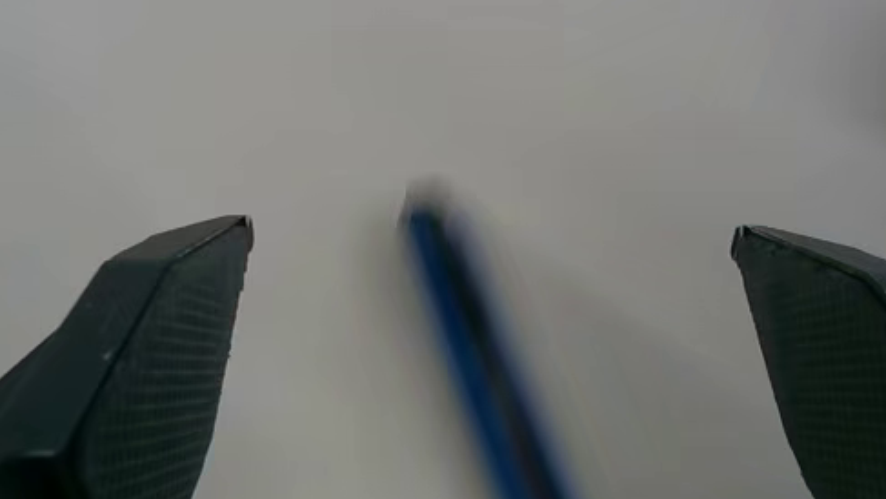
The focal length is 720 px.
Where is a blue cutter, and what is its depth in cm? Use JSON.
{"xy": [503, 421], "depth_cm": 15.5}
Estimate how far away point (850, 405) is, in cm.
7.5
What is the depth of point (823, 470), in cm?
7.9
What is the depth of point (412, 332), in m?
0.167
